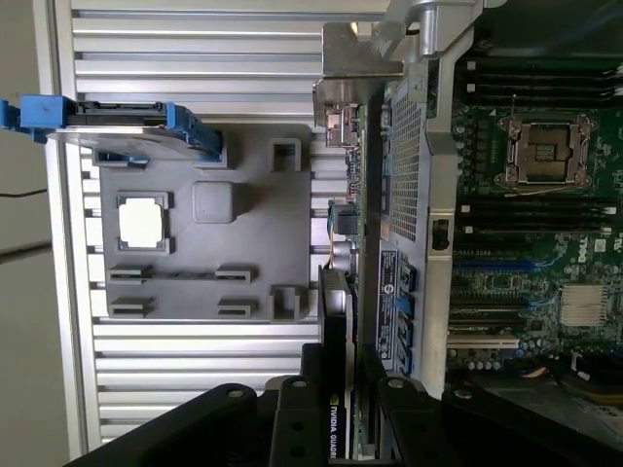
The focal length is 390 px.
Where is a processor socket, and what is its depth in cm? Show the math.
Location: (546, 153)
Endpoints: (543, 188), (544, 122)
Size in the image = sqrt((544 - 543)**2 + (188 - 122)**2) = 66 px
True size ~ 6.5 cm
Depth = focal length * true size / size in the image = 390 * 6.5 / 66 = 38.4 cm
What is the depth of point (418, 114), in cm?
26.3
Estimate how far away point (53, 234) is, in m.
0.403
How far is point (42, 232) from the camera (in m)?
1.228
